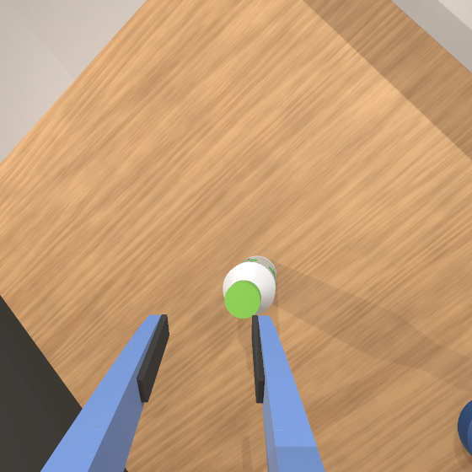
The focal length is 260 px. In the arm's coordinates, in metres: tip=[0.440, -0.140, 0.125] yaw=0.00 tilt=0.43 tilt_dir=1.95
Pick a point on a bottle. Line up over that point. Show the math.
Bottle: pixel (247, 292)
Going straight down, the gripper lands at: (250, 274)
Offset right in the image: about 0.001 m
Offset up in the image: about -0.011 m
Image right, in the arm's axes = (cos(yaw), sin(yaw)) = (cos(0.00), sin(0.00)) = (1.000, 0.000)
Image up, in the arm's axes = (-sin(yaw), cos(yaw)) = (0.000, 1.000)
Move = offset right * image right + offset up * image up = 0.001 * (1.000, 0.000) + (-0.011) * (0.000, 1.000) = (0.001, -0.011) m
Goal = tip + move = (0.440, -0.140) + (0.001, -0.011) = (0.441, -0.151) m
Length of the move = sqrt(0.001^2 + (-0.011)^2) = 0.011 m
Already lined up (within 0.02 m)? 0.011 < 0.02, so yes
